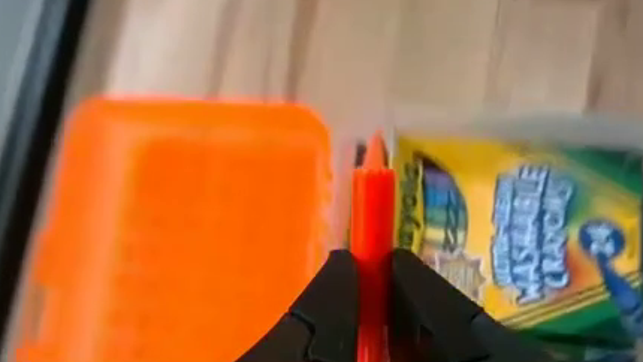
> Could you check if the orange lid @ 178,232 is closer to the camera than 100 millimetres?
No
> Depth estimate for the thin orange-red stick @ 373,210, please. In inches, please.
The depth is 3.7 inches.
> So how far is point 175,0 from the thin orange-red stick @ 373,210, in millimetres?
Best guess: 234 millimetres.
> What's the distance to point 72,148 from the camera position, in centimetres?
About 26.5 centimetres from the camera.
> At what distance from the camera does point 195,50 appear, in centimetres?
That's 27.0 centimetres.
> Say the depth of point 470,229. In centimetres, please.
Roughly 18.7 centimetres.
